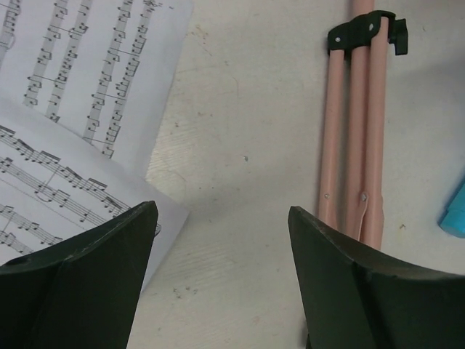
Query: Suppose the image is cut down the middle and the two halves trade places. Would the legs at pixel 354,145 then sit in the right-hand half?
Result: No
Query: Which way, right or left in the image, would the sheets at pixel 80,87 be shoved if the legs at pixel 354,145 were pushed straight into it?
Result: Left
